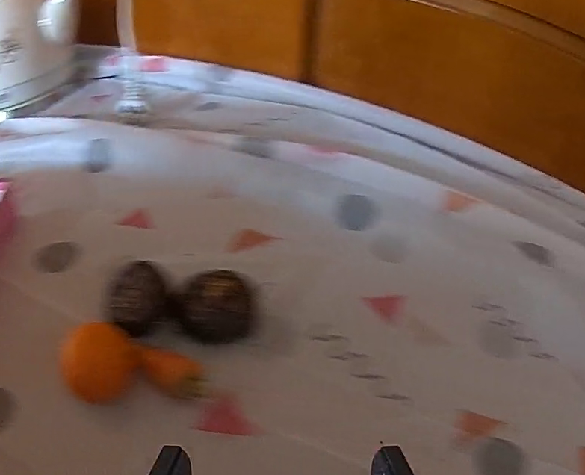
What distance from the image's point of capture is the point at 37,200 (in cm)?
33.2

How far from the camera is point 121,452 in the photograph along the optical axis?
19.2 centimetres

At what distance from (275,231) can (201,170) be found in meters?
0.08

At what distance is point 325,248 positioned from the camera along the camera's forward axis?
31.8cm

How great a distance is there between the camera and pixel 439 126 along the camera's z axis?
42.7 cm

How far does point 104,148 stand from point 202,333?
212 mm

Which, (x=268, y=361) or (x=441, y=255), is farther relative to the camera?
(x=441, y=255)

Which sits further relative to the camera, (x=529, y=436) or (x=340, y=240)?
(x=340, y=240)

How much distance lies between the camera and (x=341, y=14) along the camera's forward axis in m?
0.41

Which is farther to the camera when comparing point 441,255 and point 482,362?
point 441,255

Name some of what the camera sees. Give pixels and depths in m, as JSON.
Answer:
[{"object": "small orange fruit", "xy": [172, 370], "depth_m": 0.212}]

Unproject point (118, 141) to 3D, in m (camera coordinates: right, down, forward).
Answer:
(-0.144, -0.086, 0.365)

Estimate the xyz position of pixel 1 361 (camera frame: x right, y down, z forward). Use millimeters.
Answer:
(-167, 63, 220)

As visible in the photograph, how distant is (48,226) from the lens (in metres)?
0.31

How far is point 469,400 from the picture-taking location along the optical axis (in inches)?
9.25

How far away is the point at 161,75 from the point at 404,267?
0.36m

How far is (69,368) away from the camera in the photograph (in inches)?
7.69

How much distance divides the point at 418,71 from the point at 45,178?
347 millimetres
